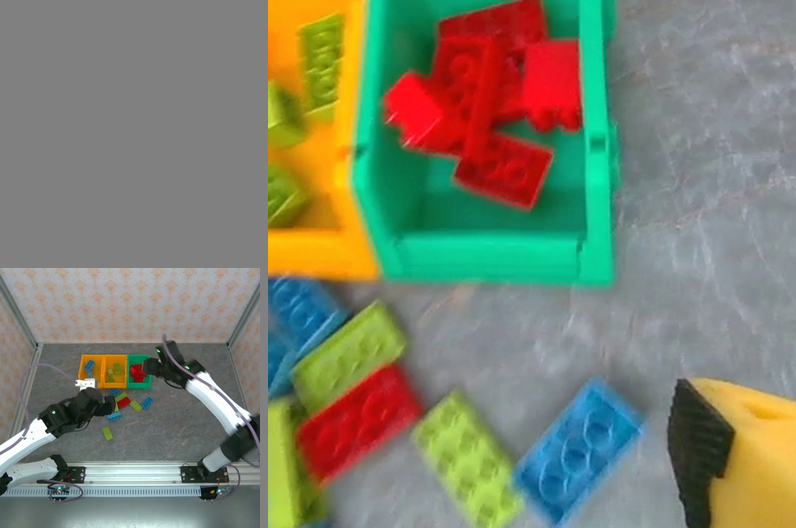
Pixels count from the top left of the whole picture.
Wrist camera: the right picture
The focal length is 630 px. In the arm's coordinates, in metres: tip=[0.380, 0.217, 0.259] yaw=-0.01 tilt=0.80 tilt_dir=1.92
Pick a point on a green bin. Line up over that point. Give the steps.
Green bin: at (488, 257)
Where the gripper would land: (622, 371)
Gap right in the image ≈ -0.057 m
Gap up in the image ≈ 0.054 m
Image right, in the arm's axes = (cos(yaw), sin(yaw)) = (cos(-0.01), sin(-0.01)) = (1.000, -0.010)
Image up, in the arm's axes = (-sin(yaw), cos(yaw)) = (0.010, 1.000)
Move = gap right * image right + gap up * image up = -0.057 * (1.000, -0.010) + 0.054 * (0.010, 1.000) = (-0.056, 0.055) m
Target = tip + move = (0.380, 0.217) + (-0.056, 0.055) = (0.324, 0.272) m
Length of the move = sqrt((-0.056)^2 + 0.055^2) = 0.078 m
Already lined up (within 0.02 m)? 0.078 >= 0.02, so no
